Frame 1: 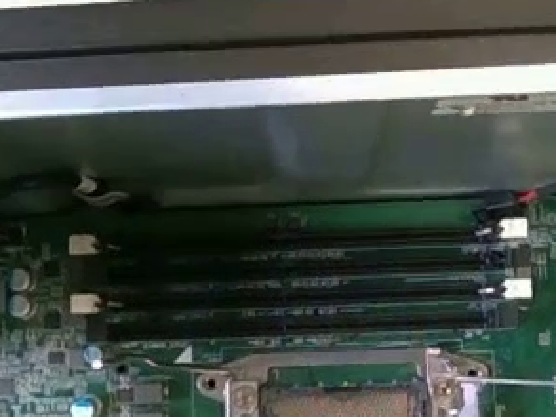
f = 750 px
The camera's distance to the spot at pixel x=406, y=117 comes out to 18 cm.
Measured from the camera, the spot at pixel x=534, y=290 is 27 cm away.
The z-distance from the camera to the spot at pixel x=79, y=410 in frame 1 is 26 cm.
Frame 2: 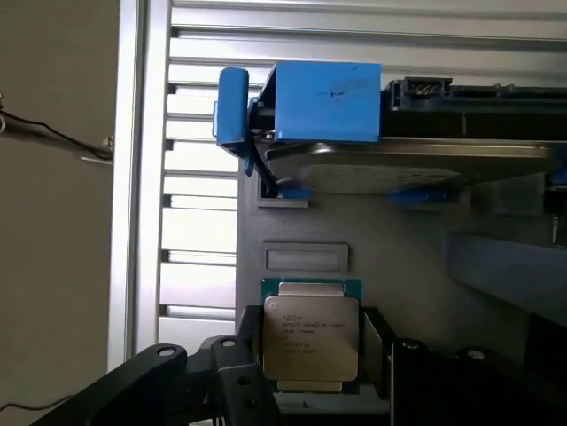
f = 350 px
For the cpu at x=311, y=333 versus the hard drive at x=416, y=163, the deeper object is the cpu.
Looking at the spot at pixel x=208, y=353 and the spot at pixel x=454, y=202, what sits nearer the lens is the spot at pixel x=208, y=353.
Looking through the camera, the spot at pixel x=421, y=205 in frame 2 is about 23 cm away.
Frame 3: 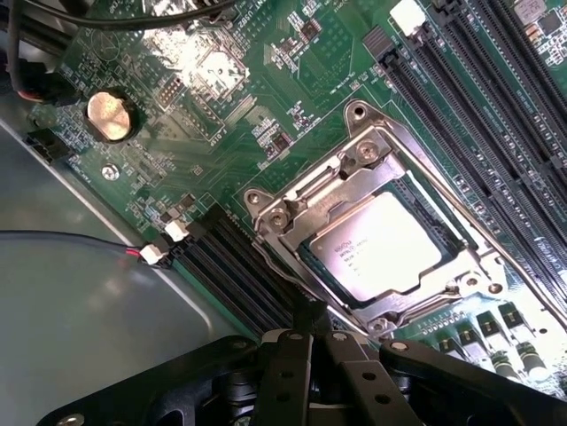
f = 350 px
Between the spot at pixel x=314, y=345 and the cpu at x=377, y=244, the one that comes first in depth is the spot at pixel x=314, y=345.
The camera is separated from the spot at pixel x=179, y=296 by 18 cm.
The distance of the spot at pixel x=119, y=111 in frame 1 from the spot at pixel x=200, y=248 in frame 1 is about 15 cm.
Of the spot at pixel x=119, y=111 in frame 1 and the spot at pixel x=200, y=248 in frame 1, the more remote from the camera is the spot at pixel x=200, y=248 in frame 1.
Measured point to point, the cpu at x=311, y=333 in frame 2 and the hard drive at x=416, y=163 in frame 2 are 8 cm apart.
